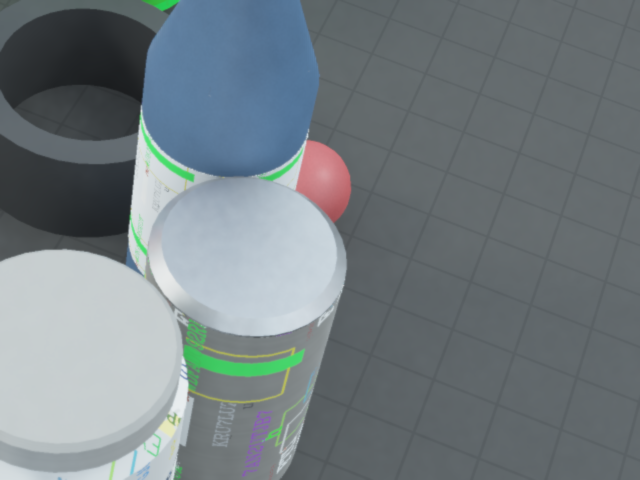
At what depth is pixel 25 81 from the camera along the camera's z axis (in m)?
0.68

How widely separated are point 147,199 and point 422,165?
0.600 ft

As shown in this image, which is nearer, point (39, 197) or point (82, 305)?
point (82, 305)

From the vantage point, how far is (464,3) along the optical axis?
77.3cm

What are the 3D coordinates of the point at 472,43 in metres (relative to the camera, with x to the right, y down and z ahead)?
(0.075, -0.097, 0.756)

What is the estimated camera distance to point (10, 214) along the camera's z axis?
0.65 meters

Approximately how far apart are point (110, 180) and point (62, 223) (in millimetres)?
34

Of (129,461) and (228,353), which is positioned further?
(228,353)

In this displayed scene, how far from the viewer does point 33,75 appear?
0.68 metres

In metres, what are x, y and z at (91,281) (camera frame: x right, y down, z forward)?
(-0.069, 0.012, 0.459)

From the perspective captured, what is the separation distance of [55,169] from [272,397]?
153 mm

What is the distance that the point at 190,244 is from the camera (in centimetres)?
49.8

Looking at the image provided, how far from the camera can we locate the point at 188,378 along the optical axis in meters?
0.51

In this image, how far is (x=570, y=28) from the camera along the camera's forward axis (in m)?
0.77

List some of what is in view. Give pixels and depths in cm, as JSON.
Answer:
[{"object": "can", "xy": [246, 318], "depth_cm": 48.3}]

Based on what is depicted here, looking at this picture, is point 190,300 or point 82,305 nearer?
point 82,305

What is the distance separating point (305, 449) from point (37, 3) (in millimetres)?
225

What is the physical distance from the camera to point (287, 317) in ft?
1.60
